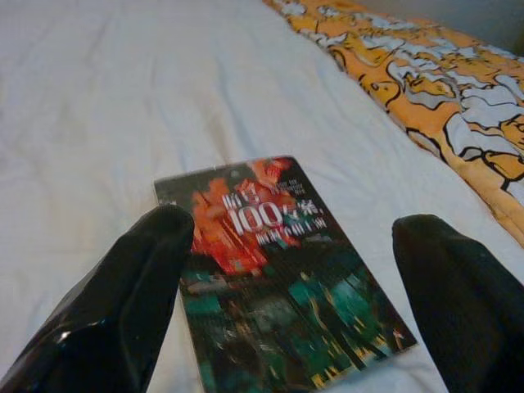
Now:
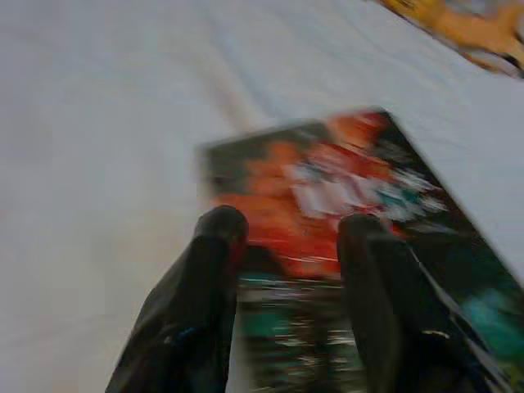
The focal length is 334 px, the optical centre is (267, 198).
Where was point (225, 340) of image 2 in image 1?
on the gripper
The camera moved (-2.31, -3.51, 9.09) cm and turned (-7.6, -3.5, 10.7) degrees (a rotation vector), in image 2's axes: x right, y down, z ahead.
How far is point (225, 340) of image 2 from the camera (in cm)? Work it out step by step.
Same point in image 1: it moves with the camera, so can't triangulate
Depth ≈ 7.2 cm
